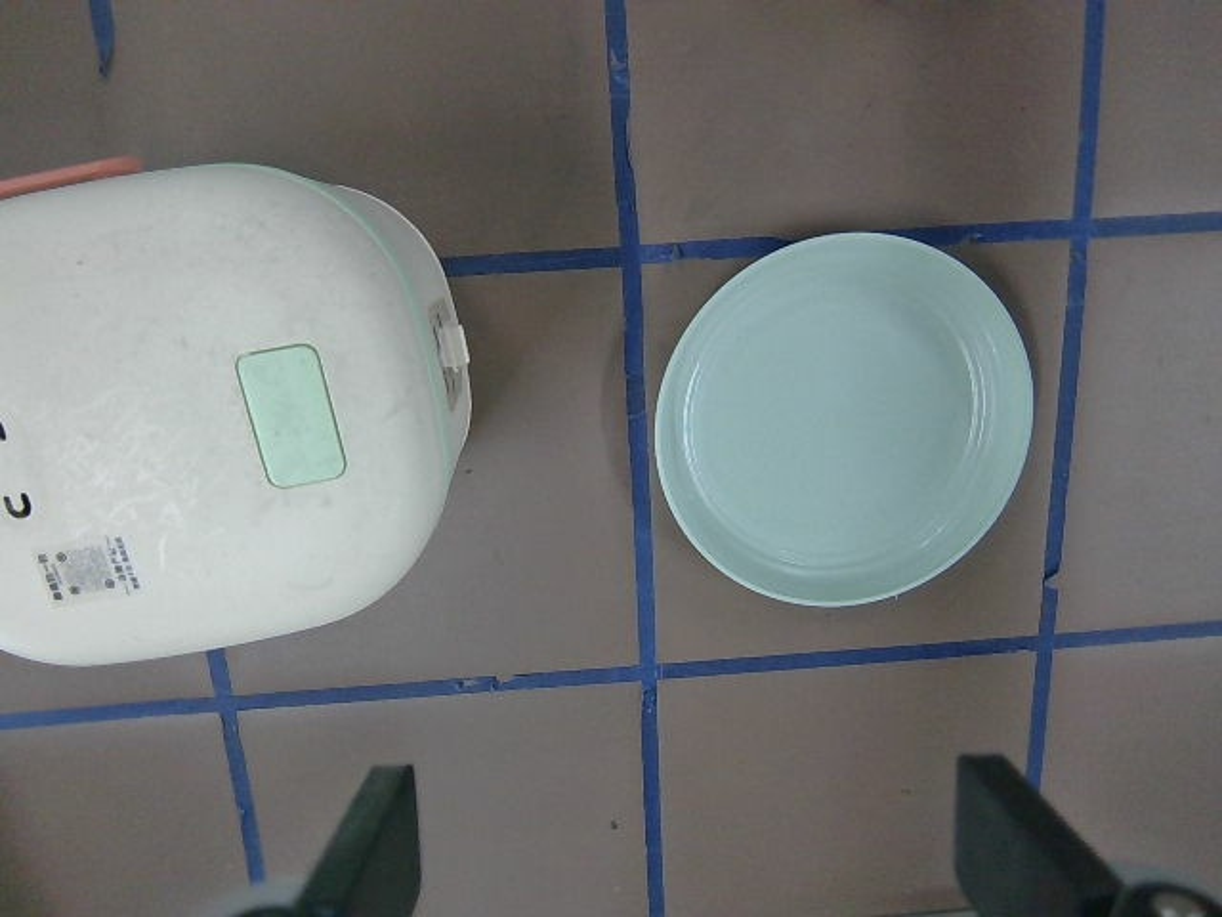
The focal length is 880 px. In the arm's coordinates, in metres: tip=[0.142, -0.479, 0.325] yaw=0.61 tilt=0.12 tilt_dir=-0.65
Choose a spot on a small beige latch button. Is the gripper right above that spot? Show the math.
Small beige latch button: at (451, 339)
Spot straight below the gripper: (616, 441)
Error right in the image ~ -0.071 m
Error up in the image ~ 0.064 m
Image right, in the arm's axes = (cos(yaw), sin(yaw)) = (cos(0.61), sin(0.61)) = (0.820, 0.573)
Image up, in the arm's axes = (-sin(yaw), cos(yaw)) = (-0.573, 0.820)
Move = error right * image right + error up * image up = -0.071 * (0.820, 0.573) + 0.064 * (-0.573, 0.820) = (-0.095, 0.012) m
Goal = tip + move = (0.142, -0.479) + (-0.095, 0.012) = (0.047, -0.467) m
Length of the move = sqrt((-0.095)**2 + 0.012**2) = 0.096 m
Lined up (within 0.02 m)? 0.096 >= 0.02, so no
